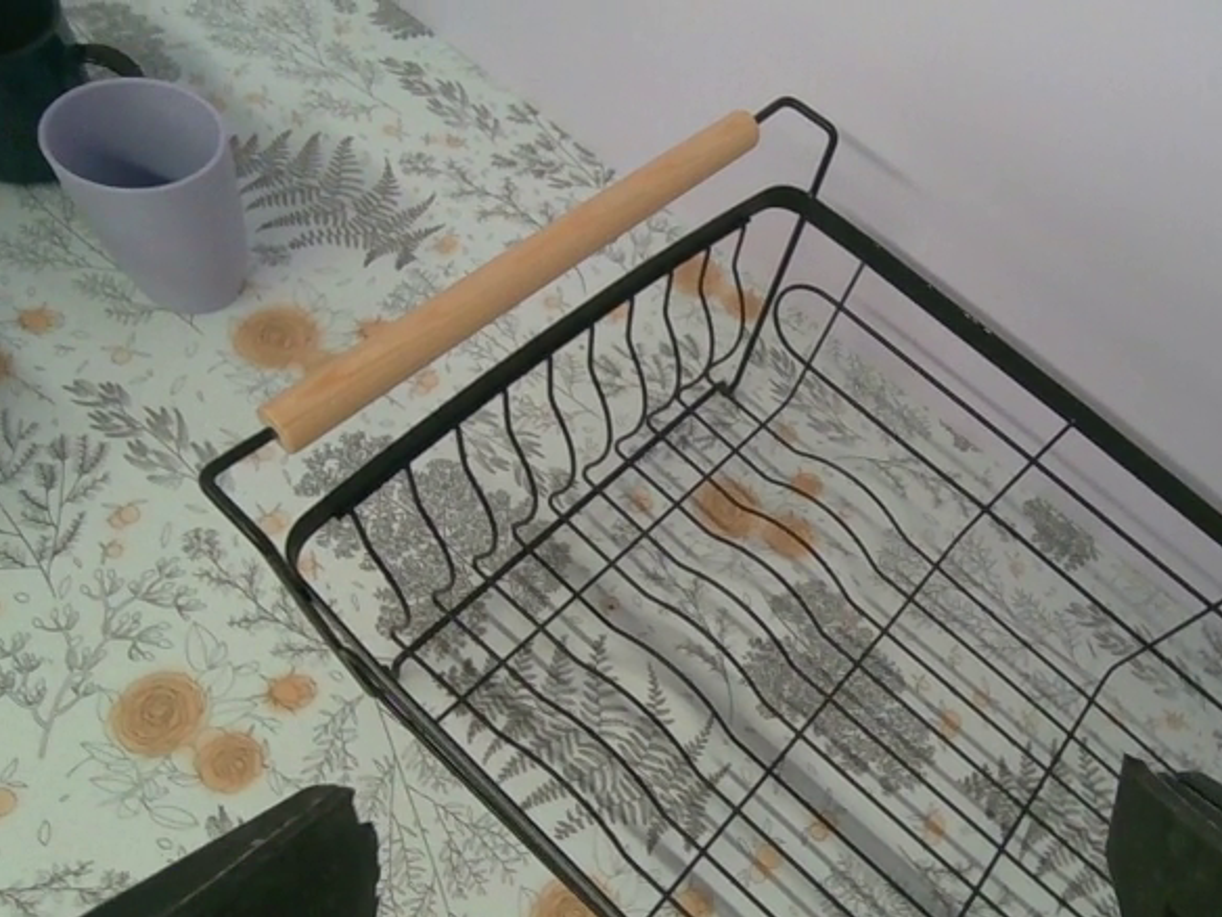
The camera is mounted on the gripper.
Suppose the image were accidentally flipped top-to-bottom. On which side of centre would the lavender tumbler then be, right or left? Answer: Left.
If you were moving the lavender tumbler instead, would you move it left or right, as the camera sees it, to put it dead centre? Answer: Right.
